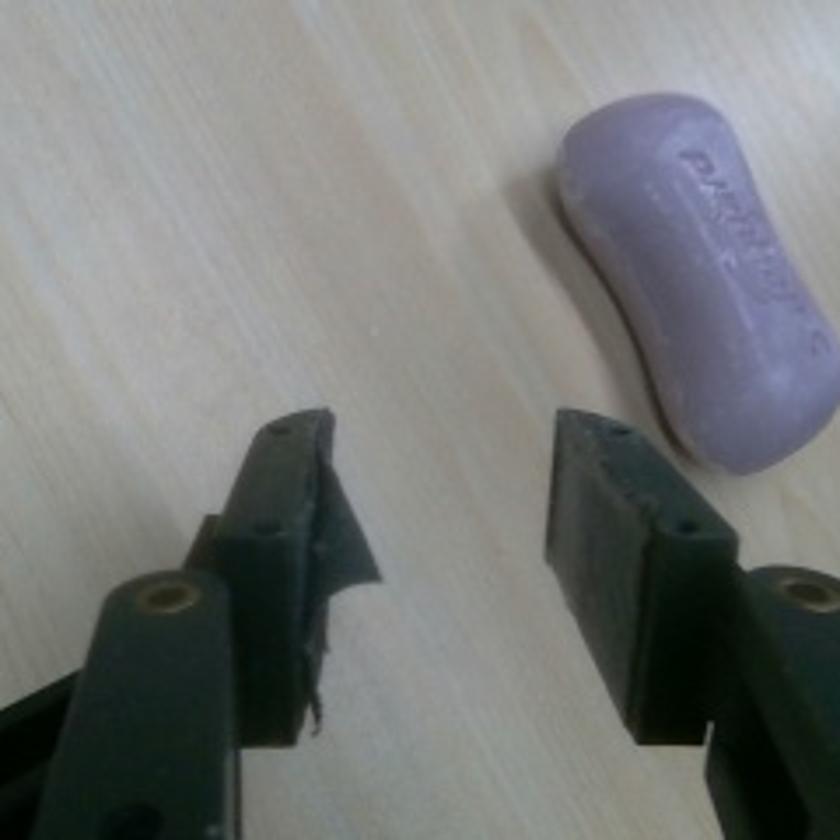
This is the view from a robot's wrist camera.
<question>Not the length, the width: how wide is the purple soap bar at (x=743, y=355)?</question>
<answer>3.7 centimeters.</answer>
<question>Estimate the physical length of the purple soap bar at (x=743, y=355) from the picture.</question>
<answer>8.9 centimeters.</answer>
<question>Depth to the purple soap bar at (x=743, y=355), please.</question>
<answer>16.8 centimeters.</answer>
